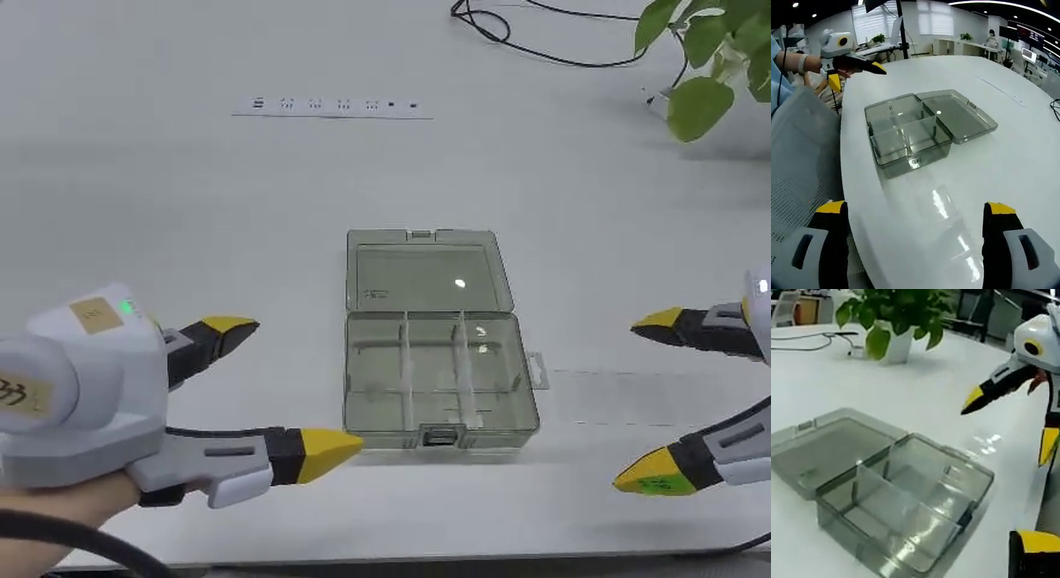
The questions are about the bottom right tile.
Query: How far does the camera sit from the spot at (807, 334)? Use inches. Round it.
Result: 37 inches.
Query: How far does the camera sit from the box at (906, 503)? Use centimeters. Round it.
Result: 25 centimeters.
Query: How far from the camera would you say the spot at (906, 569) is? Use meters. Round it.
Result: 0.16 meters.
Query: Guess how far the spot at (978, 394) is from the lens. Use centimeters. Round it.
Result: 37 centimeters.
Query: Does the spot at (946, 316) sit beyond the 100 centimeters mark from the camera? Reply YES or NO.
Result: NO.
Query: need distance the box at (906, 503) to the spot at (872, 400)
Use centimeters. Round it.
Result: 28 centimeters.
